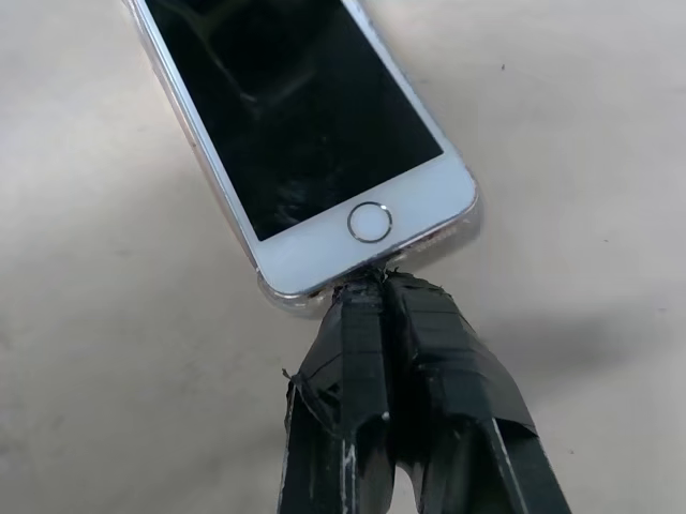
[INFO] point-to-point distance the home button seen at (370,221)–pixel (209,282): 44 millimeters
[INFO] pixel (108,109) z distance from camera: 122 millimeters
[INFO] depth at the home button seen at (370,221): 102 millimeters
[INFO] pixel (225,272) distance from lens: 109 millimeters
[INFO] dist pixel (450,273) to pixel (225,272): 57 millimeters
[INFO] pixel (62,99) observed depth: 123 millimeters
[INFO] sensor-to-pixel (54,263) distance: 113 millimeters
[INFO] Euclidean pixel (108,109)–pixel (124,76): 11 millimeters
